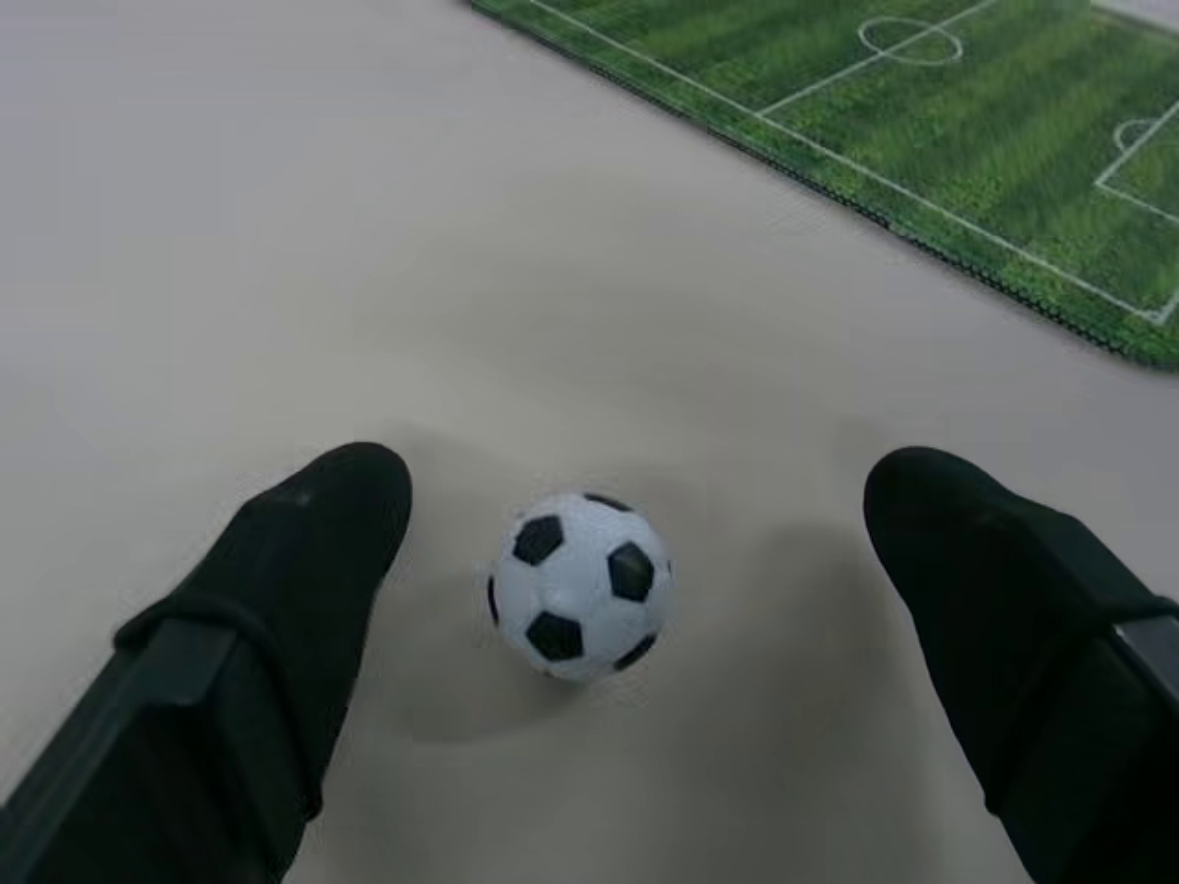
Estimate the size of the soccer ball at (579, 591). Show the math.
Actual size ≈ 2.2 cm
Edge pixels: (545, 673), (618, 501)
Size in pixels = sqrt((618 - 545)^2 + (673 - 501)^2) = 187 px
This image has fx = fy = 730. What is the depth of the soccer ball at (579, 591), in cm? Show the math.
Distance from the camera = focal length * actual size / size in pixels = 730 * 2.2 / 187 = 8.6 cm
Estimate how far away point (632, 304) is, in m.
0.14
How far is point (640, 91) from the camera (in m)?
0.19
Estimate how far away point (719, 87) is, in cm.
19.3
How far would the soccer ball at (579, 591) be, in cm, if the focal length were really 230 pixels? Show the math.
Distance from the camera = focal length * actual size / size in pixels = 230 * 2.2 / 187 = 2.7 cm
